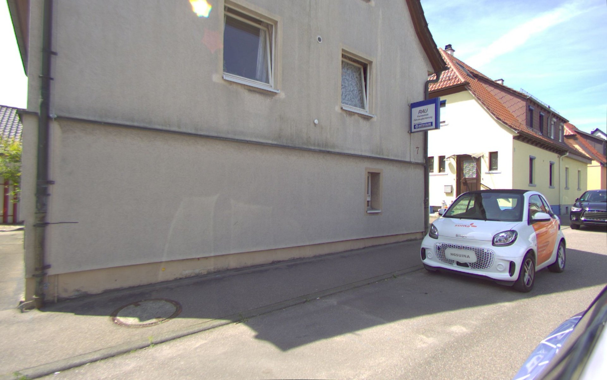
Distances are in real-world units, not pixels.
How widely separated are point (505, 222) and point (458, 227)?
0.67 m

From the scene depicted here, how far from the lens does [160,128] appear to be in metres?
4.66

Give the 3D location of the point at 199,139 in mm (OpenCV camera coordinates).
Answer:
(-1575, -710, 4968)

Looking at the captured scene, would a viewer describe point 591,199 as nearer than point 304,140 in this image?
No

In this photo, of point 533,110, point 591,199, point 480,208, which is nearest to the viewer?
point 480,208

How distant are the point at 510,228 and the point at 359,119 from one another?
382cm

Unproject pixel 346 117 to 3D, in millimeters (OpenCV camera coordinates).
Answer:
(1074, -1505, 7168)

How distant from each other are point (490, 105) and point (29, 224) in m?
16.6

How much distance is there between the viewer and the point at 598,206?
11.9 metres

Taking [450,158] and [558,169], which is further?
[558,169]

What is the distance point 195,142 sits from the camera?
16.2ft

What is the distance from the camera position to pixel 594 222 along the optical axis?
12.2 metres

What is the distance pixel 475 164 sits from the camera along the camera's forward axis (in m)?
15.2

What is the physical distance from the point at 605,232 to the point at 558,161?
8.23 metres

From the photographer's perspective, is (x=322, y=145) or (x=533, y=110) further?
(x=533, y=110)

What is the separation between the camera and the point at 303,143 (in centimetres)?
636

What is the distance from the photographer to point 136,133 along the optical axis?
14.5 feet

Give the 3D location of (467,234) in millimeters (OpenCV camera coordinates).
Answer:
(2755, 763, 5134)

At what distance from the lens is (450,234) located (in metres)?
5.38

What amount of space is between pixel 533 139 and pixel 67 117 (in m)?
18.1

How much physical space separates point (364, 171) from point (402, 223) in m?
2.03

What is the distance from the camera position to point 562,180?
1863 centimetres

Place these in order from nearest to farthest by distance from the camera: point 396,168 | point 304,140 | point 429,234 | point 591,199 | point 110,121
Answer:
1. point 110,121
2. point 429,234
3. point 304,140
4. point 396,168
5. point 591,199
